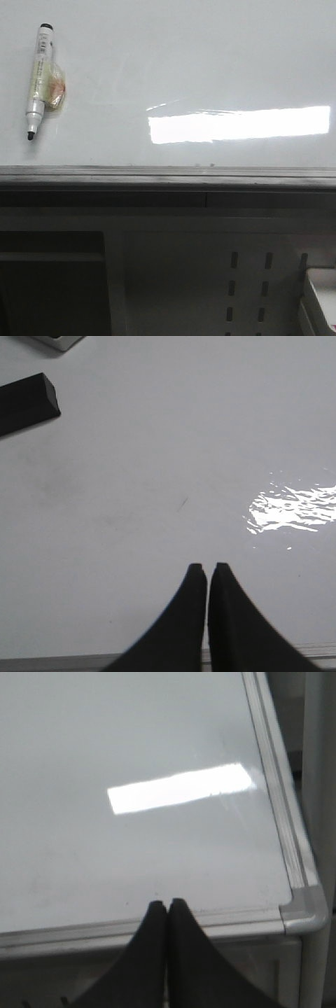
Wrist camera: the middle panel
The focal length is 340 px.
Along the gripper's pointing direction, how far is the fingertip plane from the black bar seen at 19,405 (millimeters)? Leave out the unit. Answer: 310
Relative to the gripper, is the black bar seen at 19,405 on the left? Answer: Yes
